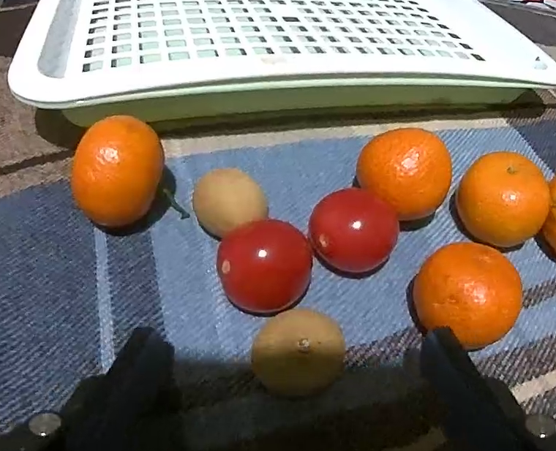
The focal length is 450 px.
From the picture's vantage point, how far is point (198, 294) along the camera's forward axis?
0.480 ft

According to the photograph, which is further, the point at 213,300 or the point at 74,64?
the point at 74,64

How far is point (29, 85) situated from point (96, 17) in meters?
0.126

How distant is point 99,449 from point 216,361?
0.060 metres

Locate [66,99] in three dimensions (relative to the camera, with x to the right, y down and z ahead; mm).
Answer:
(-81, -48, 154)

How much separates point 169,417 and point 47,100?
0.123 meters

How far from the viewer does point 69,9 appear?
0.241 metres

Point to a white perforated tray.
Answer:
(77,4)

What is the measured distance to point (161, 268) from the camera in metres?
0.151

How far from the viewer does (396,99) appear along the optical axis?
22.0cm

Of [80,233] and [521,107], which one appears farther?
[521,107]

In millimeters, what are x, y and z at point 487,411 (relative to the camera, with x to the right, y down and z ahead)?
(43, 39, 81)

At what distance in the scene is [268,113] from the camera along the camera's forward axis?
212 millimetres

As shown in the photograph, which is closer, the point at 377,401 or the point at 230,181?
the point at 377,401

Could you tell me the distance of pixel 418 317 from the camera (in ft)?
0.490

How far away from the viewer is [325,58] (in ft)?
0.609

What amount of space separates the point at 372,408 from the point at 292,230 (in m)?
0.060

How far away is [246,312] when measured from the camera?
144 mm
